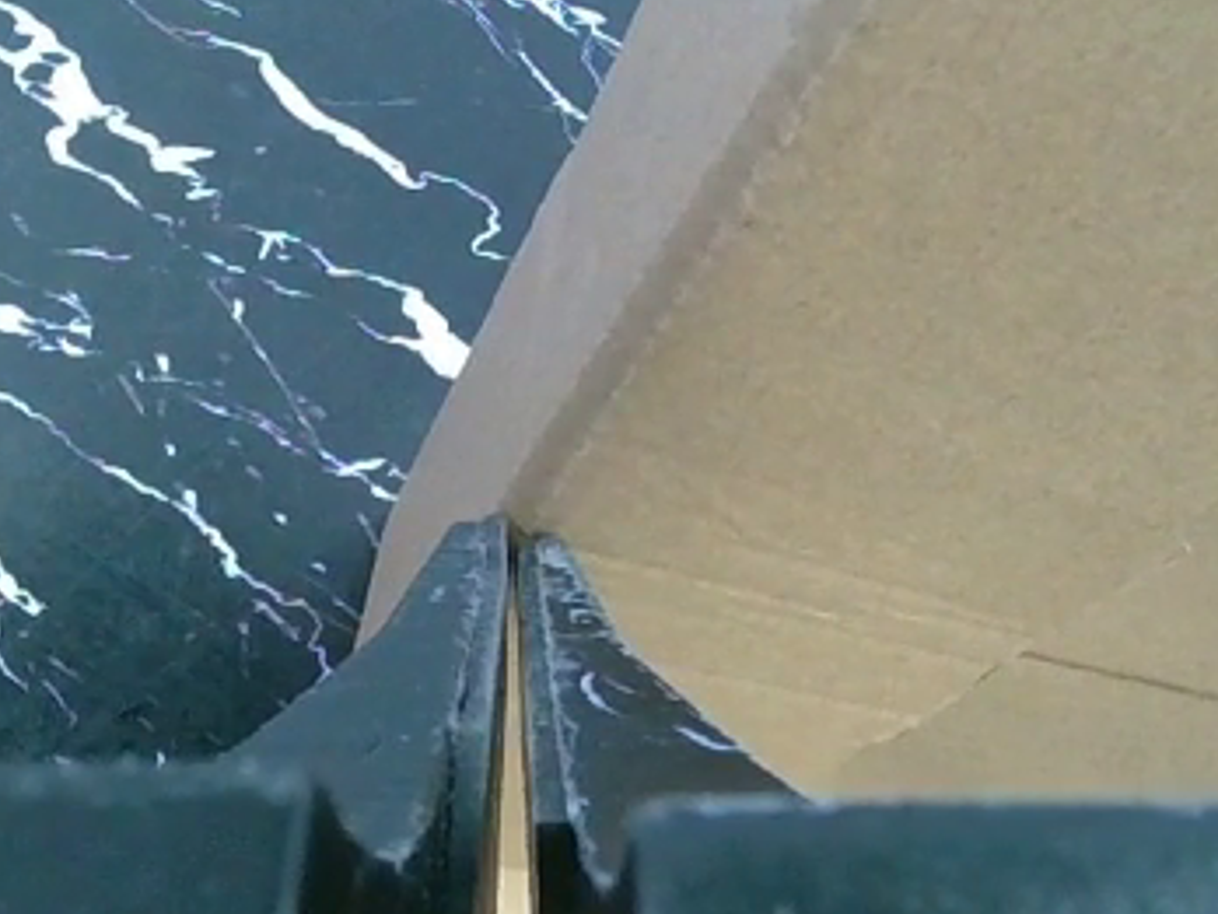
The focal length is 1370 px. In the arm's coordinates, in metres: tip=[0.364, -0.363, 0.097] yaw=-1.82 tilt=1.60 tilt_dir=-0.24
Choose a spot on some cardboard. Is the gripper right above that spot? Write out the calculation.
Cardboard: at (1065, 348)
Going straight down, the gripper lands at: (519, 575)
Gap right in the picture ≈ 0.031 m
Gap up in the picture ≈ -0.004 m
Picture right, in the arm's axes = (cos(yaw), sin(yaw)) = (cos(-1.82), sin(-1.82)) = (-0.247, -0.969)
Picture up, in the arm's axes = (-sin(yaw), cos(yaw)) = (0.969, -0.247)
Move = gap right × picture right + gap up × picture up = 0.031 × (-0.247, -0.969) + (-0.004) × (0.969, -0.247) = (-0.012, -0.029) m
Target = tip + move = (0.364, -0.363) + (-0.012, -0.029) = (0.352, -0.392) m
Distance to move = √((-0.012)² + (-0.029)²) = 0.031 m
Lined up (within 0.02 m)? 0.031 ≥ 0.02, so no
